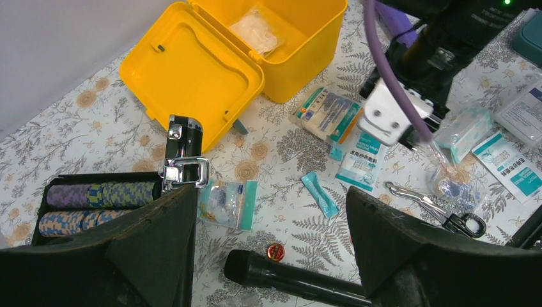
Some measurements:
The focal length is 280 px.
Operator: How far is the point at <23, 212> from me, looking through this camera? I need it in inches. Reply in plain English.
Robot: The distance between the camera and the point at <23, 212> comes out to 18.5in.
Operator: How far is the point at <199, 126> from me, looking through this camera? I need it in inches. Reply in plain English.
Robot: The distance between the camera and the point at <199, 126> comes out to 9.8in.
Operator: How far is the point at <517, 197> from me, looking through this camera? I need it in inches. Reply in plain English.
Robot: The distance between the camera and the point at <517, 197> comes out to 15.9in.
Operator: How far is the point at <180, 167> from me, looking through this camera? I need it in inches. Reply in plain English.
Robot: The distance between the camera and the point at <180, 167> comes out to 8.7in.
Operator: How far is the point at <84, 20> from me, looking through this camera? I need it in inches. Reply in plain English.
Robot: The distance between the camera and the point at <84, 20> comes out to 18.8in.
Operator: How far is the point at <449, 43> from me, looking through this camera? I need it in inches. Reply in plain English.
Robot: The distance between the camera and the point at <449, 43> comes out to 9.9in.
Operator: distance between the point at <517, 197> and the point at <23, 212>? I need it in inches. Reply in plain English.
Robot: In the real scene, the point at <517, 197> and the point at <23, 212> are separated by 31.4in, point to point.
